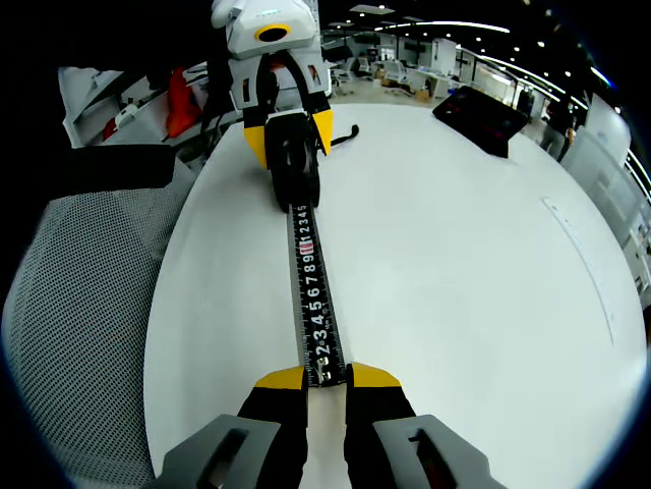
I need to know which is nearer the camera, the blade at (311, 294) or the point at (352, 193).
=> blade at (311, 294)
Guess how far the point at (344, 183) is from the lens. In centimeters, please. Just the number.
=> 23.5
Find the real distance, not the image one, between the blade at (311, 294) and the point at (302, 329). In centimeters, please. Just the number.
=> 2.6
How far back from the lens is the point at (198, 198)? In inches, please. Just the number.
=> 9.6
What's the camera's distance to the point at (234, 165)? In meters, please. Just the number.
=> 0.286
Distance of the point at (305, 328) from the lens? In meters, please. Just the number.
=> 0.134
